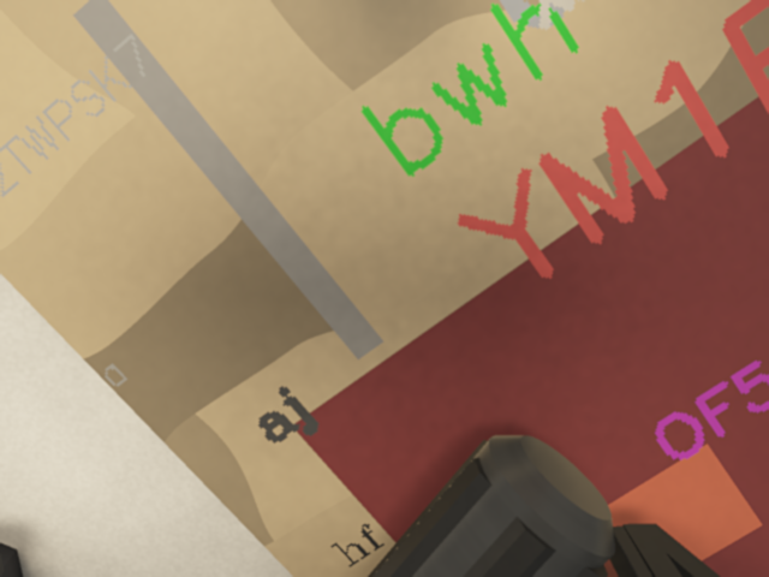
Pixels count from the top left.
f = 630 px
(1) What's the z-distance of the spot at (602, 420) from the camera in millimetres?
Solution: About 94 mm.
(2) Is the gripper more to the left than the spot at (602, 420) is? (Y/N)
Solution: Y.
(3) Is the spot at (738, 51) to the gripper's left or to its right?
Solution: Right.
(4) Estimate how far the spot at (755, 476) sits to the left or right of the gripper tips. Measure in millimetres.
Solution: Right by 68 mm.
